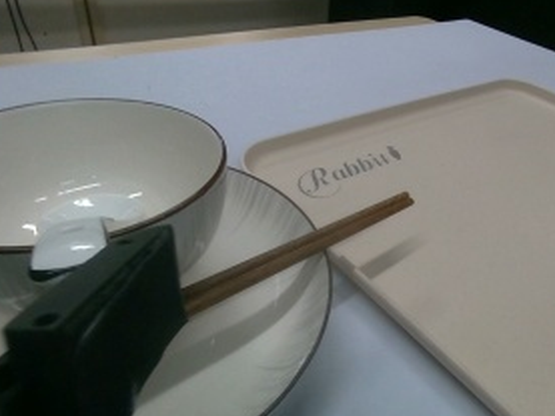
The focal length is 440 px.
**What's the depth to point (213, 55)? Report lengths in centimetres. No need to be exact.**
~48 cm

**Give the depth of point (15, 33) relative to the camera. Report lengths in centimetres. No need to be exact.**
~139 cm

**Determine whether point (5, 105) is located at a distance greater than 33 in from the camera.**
No

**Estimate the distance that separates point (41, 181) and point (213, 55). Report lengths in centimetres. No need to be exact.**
~31 cm

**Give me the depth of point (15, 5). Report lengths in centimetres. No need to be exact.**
~135 cm

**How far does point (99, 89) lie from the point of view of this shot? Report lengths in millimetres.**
~390 mm

